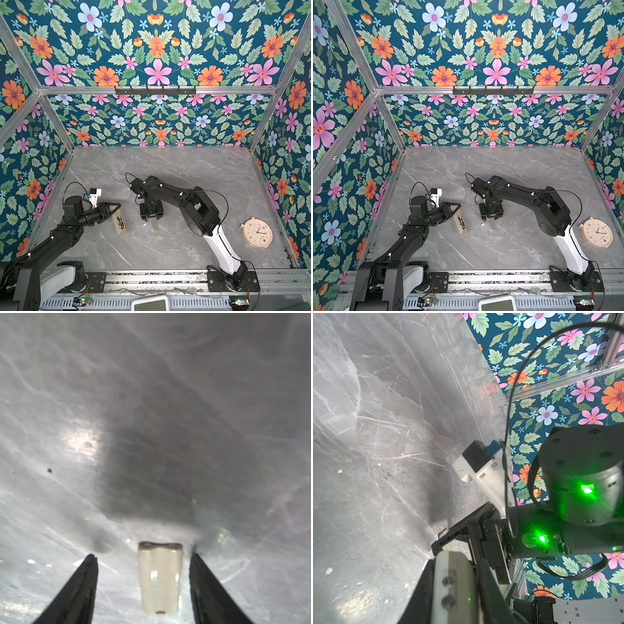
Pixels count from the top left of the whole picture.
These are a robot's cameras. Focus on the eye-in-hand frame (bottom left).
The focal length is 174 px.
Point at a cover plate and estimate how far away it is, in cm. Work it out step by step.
Location: (160, 578)
Edge pixels: (139, 577), (180, 579)
Apparent size = √((180 - 139)² + (579 - 577)²) = 41 px
Actual size ≈ 2.4 cm
Distance from the camera = focal length × actual size / apparent size = 174 × 2.4 / 41 = 10.2 cm
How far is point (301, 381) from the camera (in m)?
0.05
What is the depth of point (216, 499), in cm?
7.4
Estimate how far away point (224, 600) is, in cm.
6.4
